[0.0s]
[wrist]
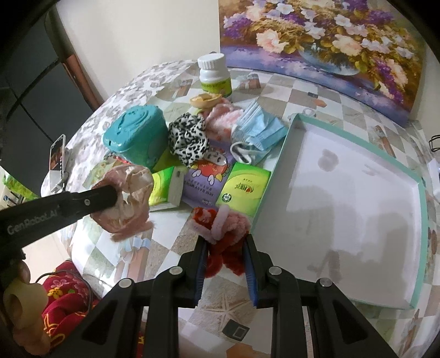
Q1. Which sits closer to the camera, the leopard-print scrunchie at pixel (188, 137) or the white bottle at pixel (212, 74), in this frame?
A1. the leopard-print scrunchie

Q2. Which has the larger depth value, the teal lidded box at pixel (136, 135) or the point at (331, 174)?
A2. the point at (331, 174)

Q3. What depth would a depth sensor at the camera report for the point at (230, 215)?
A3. 10.7 cm

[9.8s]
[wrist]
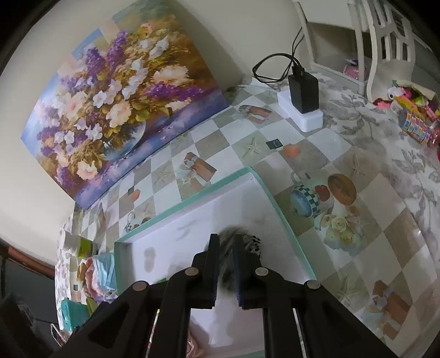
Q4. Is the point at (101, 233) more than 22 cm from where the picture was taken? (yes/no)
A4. yes

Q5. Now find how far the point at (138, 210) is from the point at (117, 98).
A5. 27.3 cm

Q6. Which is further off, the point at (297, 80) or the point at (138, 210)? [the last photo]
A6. the point at (138, 210)

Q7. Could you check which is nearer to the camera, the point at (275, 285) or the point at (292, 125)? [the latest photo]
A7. the point at (275, 285)

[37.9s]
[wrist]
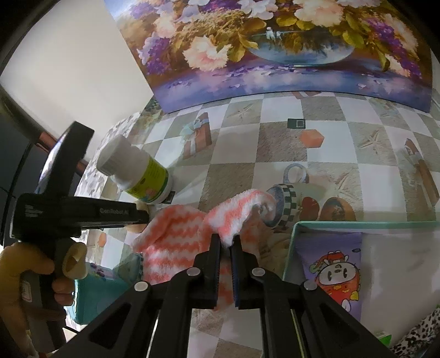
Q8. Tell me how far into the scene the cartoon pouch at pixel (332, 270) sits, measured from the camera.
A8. 9.9 cm

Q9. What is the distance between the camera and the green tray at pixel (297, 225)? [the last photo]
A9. 12.0 cm

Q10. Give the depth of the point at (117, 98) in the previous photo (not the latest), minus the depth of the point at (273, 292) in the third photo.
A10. 23.4 cm

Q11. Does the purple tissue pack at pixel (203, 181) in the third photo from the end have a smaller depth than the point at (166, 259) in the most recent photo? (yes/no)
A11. no

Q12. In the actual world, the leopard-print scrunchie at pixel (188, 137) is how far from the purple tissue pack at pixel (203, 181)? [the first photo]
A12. 5.7 cm

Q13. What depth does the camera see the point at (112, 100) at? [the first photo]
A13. 43.6 cm

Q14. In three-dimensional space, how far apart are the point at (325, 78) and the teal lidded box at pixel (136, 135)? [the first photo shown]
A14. 44.9 cm

